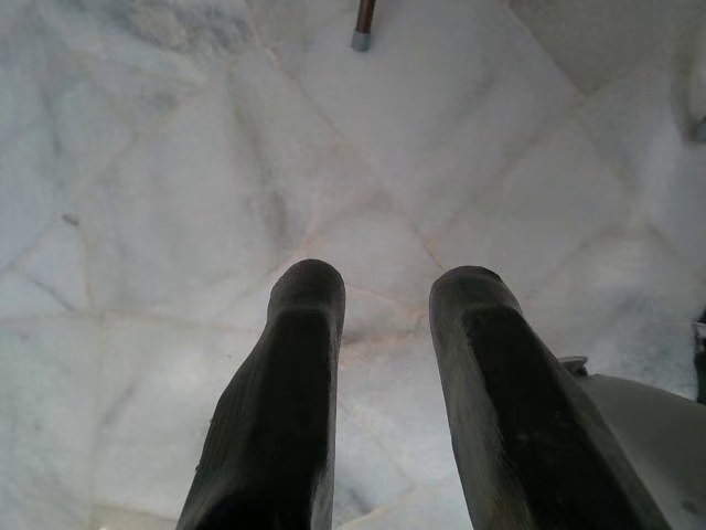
[request] When you look at this picture and think about how far things are from the camera, which would you say is nearer, the point at (368, 43) or the point at (107, 506)?
[reply] The point at (368, 43) is in front.
[request] When you look at this picture and think about how far things are from the camera, which would you say is nearer, the point at (19, 433) or the point at (614, 138)?
[reply] The point at (614, 138) is in front.
[request] Where along the depth axis is the point at (279, 193), counting from the camera (mm)?
[reply] The camera is 668 millimetres from the point at (279, 193).
[request] Depth of the point at (441, 266) from the viewer (mm)?
[reply] It's 626 millimetres away.
[request] What is the distance between the camera and the point at (609, 364) (mm)?
[reply] It's about 589 millimetres away.
